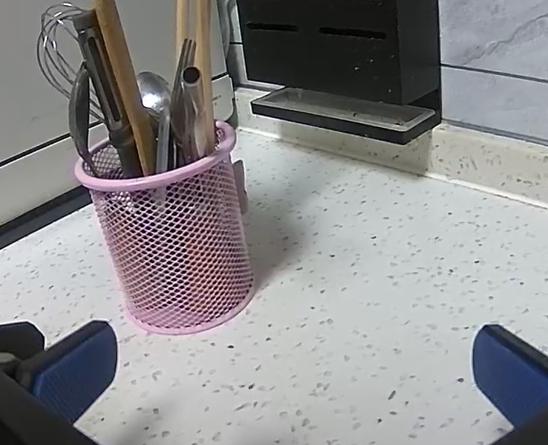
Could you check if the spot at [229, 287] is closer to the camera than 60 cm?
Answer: yes
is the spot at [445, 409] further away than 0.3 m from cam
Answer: no
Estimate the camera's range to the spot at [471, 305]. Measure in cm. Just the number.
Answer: 29.6
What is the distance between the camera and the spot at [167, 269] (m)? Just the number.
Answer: 0.298
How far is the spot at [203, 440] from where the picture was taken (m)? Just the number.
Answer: 0.242
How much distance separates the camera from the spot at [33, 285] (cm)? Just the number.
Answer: 37.0
